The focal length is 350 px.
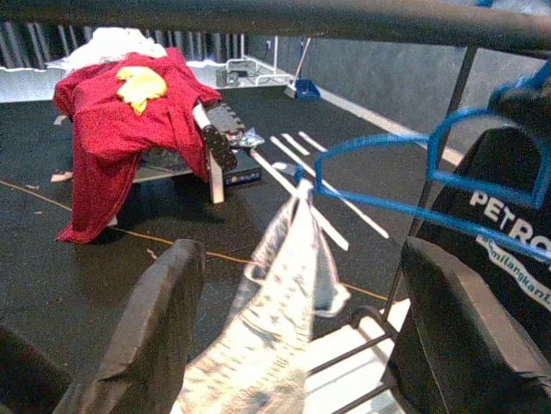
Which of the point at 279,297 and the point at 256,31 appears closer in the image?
the point at 256,31

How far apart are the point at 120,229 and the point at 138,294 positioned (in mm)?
1365

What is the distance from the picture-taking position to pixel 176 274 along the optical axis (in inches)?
3.15

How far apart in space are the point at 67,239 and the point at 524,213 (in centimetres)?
133.4

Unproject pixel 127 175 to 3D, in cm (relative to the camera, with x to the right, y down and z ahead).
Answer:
(-48.8, -10.2, 111.8)

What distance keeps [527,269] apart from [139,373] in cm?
58.8

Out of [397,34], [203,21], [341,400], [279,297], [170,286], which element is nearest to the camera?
[170,286]

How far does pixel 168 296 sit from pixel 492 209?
0.606m

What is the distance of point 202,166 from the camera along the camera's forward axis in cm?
119.6

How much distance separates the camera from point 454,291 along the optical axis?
0.077 metres

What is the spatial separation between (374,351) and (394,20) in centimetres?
102.7

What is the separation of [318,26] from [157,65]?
1.432 meters

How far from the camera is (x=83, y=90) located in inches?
48.26

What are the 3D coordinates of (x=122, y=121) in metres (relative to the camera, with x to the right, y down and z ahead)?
(-0.509, -0.280, 1.126)

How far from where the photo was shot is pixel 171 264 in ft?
0.274

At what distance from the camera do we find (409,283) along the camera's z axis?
10.2 centimetres

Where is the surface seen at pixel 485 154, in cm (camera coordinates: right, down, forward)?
(33.5, -8.5, 56.1)

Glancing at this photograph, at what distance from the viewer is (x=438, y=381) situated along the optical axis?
3.15 inches

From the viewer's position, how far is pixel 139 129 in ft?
3.663

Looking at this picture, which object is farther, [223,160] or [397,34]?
[223,160]

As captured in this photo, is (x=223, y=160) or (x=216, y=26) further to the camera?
(x=223, y=160)

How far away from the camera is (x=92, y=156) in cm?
104.5

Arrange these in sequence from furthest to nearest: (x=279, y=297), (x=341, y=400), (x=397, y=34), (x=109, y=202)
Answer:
(x=109, y=202) > (x=341, y=400) > (x=279, y=297) > (x=397, y=34)
